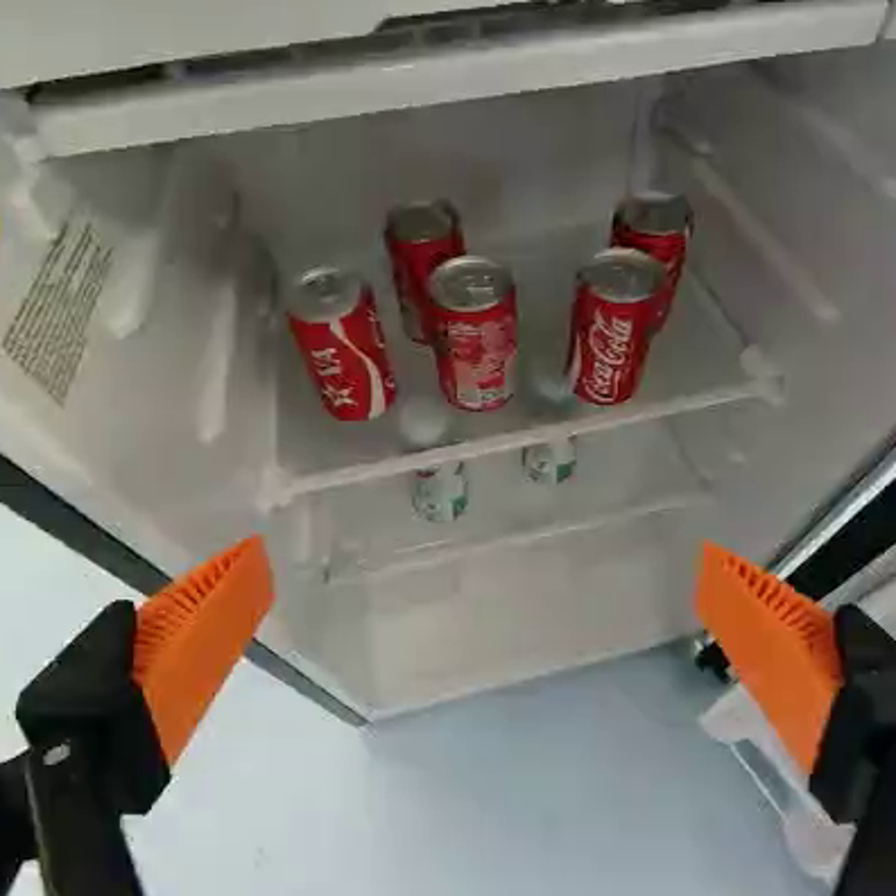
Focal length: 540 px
Operator: Would pulling the fridge at (69, 112) to the left bring it closer to the centre of the photo?
[A] no [B] yes
Robot: A
Operator: After flipping this image so left swaps with right, is the fridge at (69, 112) on the right or left?
[A] right [B] left
Robot: A
